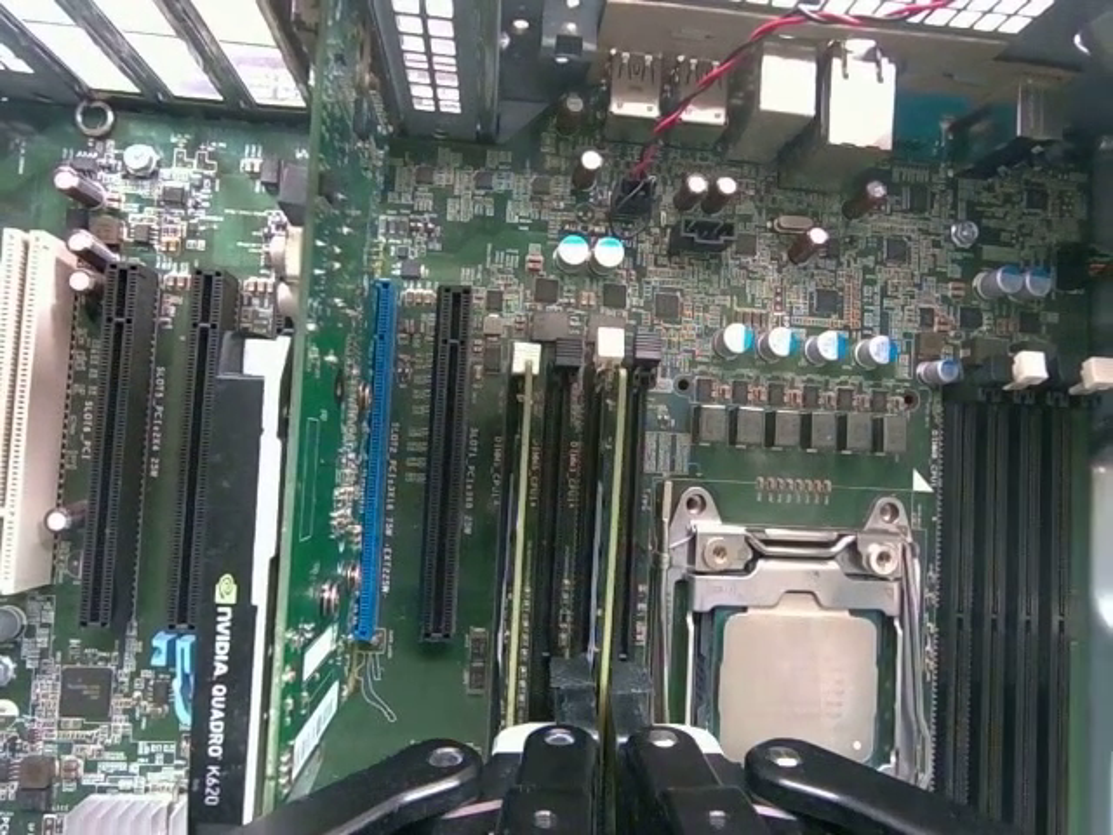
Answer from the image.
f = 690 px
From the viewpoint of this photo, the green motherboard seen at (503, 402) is 7.3 in away.
